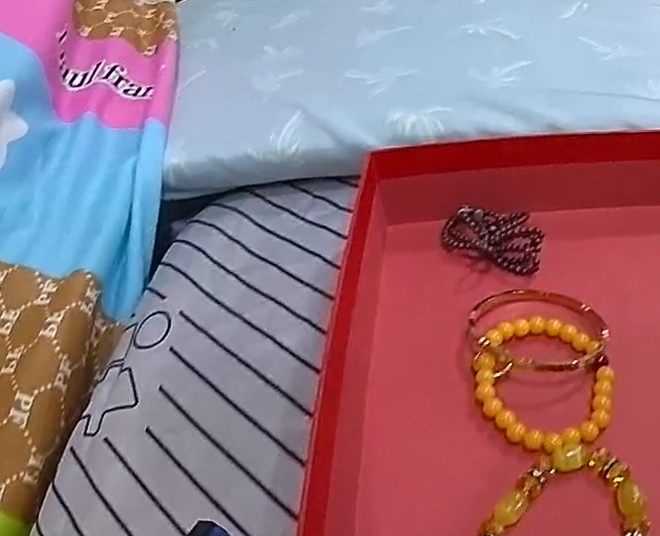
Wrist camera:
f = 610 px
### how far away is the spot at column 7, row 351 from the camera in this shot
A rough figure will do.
31 centimetres

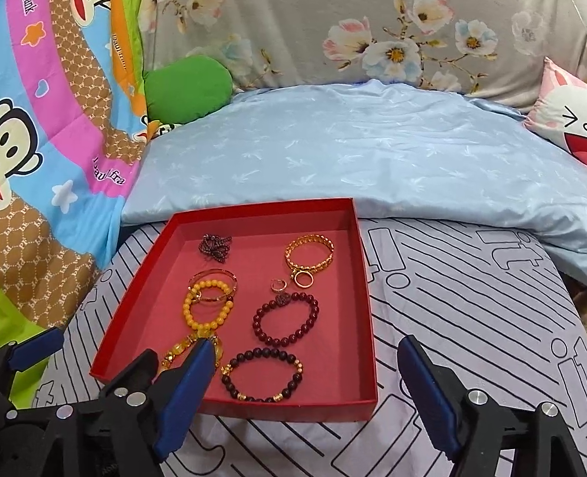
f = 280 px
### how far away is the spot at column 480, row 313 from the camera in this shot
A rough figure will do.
23 centimetres

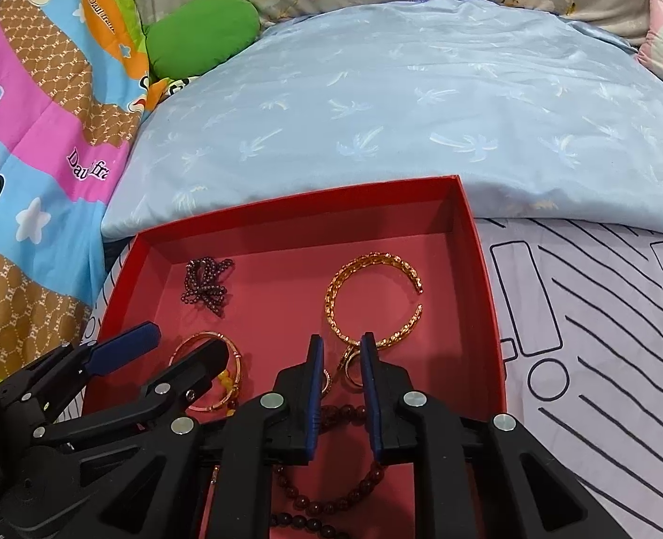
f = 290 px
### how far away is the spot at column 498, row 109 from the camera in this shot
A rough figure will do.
20 centimetres

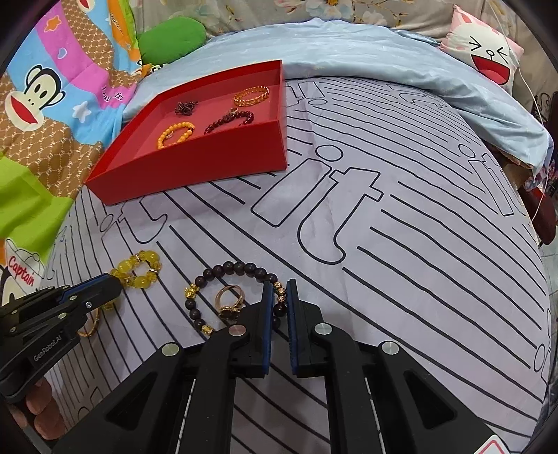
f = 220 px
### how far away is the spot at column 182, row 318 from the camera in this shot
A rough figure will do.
13 centimetres

